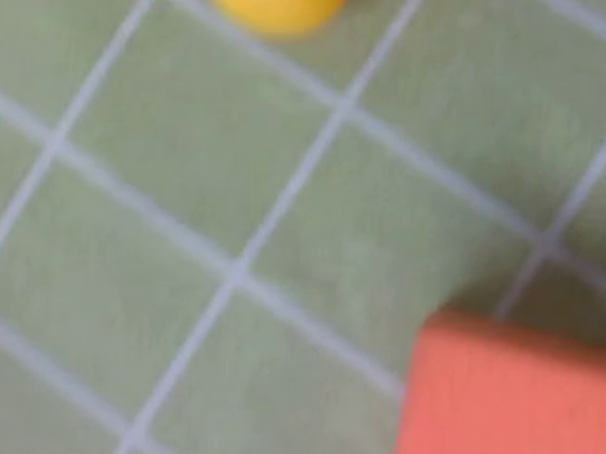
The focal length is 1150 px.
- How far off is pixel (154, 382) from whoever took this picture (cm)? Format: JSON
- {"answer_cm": 23.6}
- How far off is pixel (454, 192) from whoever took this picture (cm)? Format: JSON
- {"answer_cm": 22.3}
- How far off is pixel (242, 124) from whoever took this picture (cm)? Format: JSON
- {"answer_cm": 23.1}
